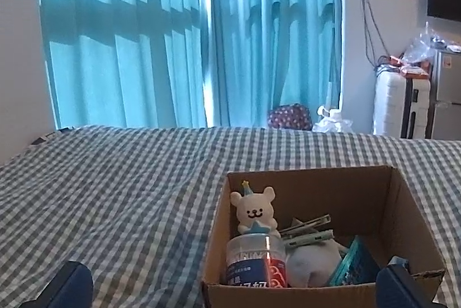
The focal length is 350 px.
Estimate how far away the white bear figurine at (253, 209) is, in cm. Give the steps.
Real size ~ 4.3 cm
Edge pixels: (236, 211), (272, 207)
Size in the image = sqrt((272 - 236)**2 + (211 - 207)**2) = 36 px
Depth = focal length * real size / size in the image = 350 * 4.3 / 36 = 41.8 cm
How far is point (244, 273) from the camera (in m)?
0.320
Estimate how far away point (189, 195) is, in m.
0.540
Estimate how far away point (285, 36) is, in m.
2.255
